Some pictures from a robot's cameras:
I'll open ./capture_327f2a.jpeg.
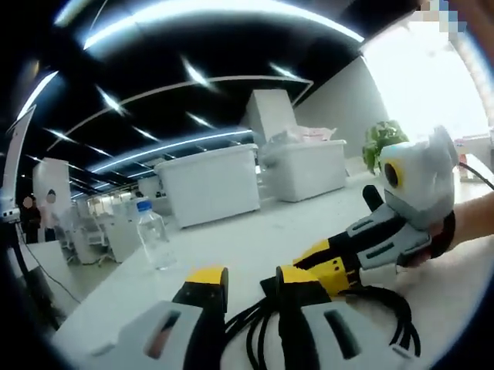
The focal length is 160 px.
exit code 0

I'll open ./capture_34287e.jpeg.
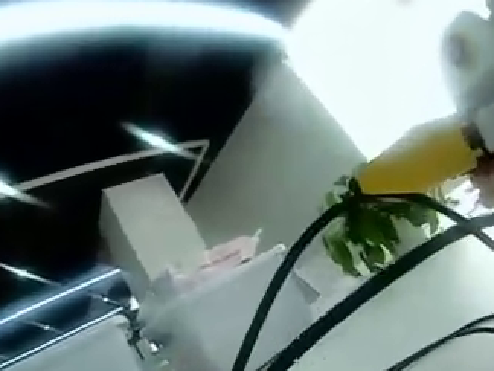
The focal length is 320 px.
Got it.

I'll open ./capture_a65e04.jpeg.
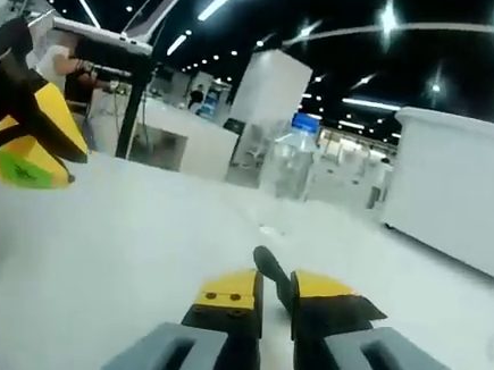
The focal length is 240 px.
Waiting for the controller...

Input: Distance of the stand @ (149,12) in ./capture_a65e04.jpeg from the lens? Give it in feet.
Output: I'd say 1.5 ft.
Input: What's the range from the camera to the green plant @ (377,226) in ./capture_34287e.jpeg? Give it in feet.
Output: Its depth is about 2.9 ft.
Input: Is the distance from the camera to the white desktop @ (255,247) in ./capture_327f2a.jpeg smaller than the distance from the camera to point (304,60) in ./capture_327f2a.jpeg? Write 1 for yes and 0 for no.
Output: 1
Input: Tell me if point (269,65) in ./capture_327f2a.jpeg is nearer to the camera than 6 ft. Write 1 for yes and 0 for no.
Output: 0
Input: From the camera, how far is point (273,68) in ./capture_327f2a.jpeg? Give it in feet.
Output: 7.8 ft, roughly.
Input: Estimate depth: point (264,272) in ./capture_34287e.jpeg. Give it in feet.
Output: It's roughly 2.6 ft from the lens.
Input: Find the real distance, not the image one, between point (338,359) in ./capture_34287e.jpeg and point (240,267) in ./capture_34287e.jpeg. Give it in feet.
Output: The distance is about 1.2 ft.
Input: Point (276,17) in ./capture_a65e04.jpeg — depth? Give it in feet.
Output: Somewhere near 10.9 ft.
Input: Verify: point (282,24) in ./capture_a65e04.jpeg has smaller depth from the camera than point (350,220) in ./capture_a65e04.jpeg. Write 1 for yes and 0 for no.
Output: 0
